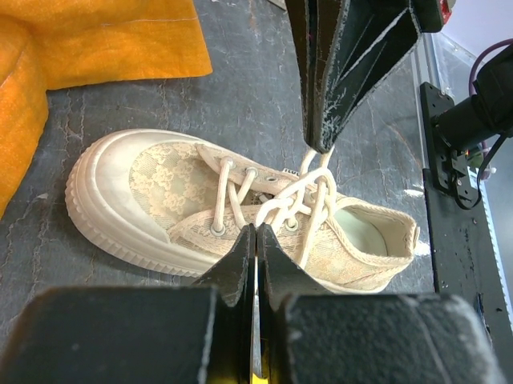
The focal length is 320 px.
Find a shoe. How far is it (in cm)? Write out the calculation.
Location: (164, 199)
Endpoints: (67, 188), (418, 235)
Size in the image = √((418 - 67)² + (235 - 188)²) = 354 px
Actual size ≈ 23.4 cm
Depth = focal length × actual size / size in the image = 320 × 23.4 / 354 = 21.2 cm
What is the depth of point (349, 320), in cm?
3.2
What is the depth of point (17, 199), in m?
0.20
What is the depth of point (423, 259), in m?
0.35
